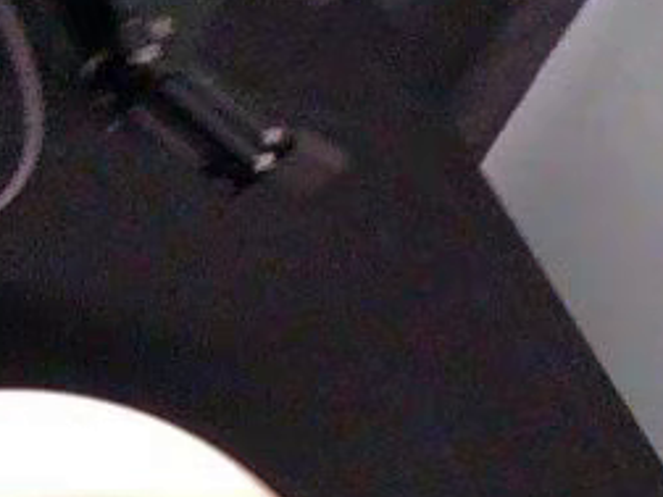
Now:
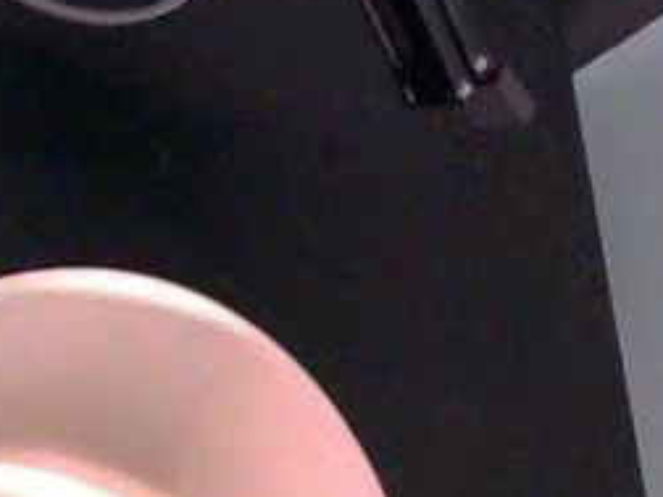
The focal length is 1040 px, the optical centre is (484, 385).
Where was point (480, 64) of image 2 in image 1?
[271, 137]
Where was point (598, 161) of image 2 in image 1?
[555, 209]
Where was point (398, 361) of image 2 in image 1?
[356, 429]
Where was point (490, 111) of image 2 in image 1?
[302, 173]
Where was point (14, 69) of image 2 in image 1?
out of view
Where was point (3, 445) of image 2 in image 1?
out of view
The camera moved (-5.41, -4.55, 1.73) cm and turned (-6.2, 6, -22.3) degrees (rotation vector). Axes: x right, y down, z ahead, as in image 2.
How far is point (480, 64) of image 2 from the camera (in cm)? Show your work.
Same point in image 1: (271, 137)
Lens distortion: small
With the camera's turn undone = (271, 137) rotated by (6.2, -6, 22.3) degrees = (288, -79)
Shift in x = 288 - 480 = -192 px
Pixels from centre = 288 - 484 = -196 px
Depth = (focal length * move right - pixels from centre * move ahead) / shift = (1040 * (-5.41) - (-196) * 1.73) / (-192) = (-5626.4 - (-339.08)) / (-192) = -5287.32 / (-192) = 27.5 cm
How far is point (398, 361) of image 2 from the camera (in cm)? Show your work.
Same point in image 1: (356, 429)
Lens distortion: small
With the camera's turn undone = (356, 429) rotated by (6.2, -6, 22.3) degrees = (260, 244)
Shift in x = 260 - 398 = -138 px
Pixels from centre = 260 - 484 = -224 px
Depth = (focal length * move right - pixels from centre * move ahead) / shift = (1040 * (-5.41) - (-224) * 1.73) / (-138) = (-5626.4 - (-387.52)) / (-138) = -5238.88 / (-138) = 38.0 cm
